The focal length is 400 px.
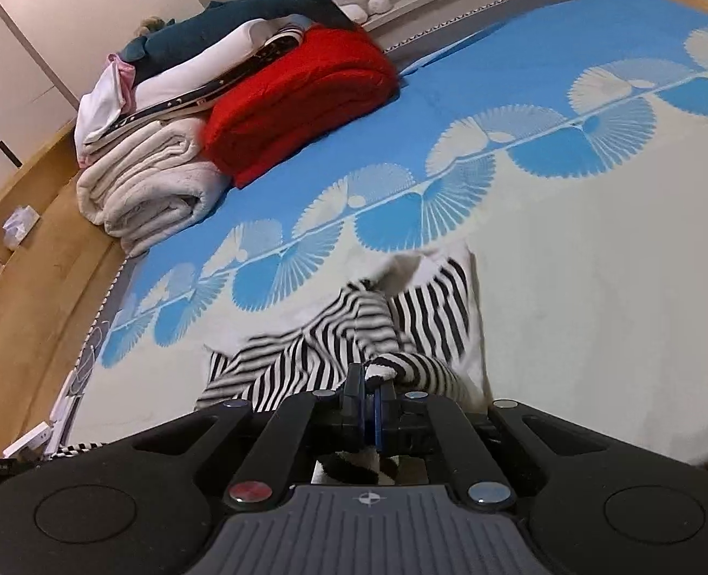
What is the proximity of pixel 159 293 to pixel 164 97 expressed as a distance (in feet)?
2.03

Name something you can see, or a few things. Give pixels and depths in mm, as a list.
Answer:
- rolled white blanket (153, 186): 1157 mm
- bed sheet (618, 269): 373 mm
- red folded blanket (299, 96): 976 mm

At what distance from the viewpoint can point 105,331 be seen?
3.792 ft

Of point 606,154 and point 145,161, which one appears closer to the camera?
point 606,154

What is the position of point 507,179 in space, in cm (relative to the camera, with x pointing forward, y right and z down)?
(56.5, 23.0, -16.2)

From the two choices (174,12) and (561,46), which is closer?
(561,46)

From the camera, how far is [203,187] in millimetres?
1148

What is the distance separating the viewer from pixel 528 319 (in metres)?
0.41

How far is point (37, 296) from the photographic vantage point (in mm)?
1071

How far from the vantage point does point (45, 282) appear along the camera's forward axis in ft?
3.65

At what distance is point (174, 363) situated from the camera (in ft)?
2.57

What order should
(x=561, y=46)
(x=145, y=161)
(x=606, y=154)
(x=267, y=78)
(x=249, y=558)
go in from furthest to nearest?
(x=145, y=161), (x=267, y=78), (x=561, y=46), (x=606, y=154), (x=249, y=558)

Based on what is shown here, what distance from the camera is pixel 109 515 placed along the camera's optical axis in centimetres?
4.6

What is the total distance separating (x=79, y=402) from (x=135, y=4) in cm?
150.8

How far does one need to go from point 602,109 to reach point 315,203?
59.8cm

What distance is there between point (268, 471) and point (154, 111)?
1338 millimetres

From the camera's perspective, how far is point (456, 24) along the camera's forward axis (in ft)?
3.88

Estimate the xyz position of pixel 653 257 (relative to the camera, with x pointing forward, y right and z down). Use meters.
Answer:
(0.352, 0.324, -0.031)
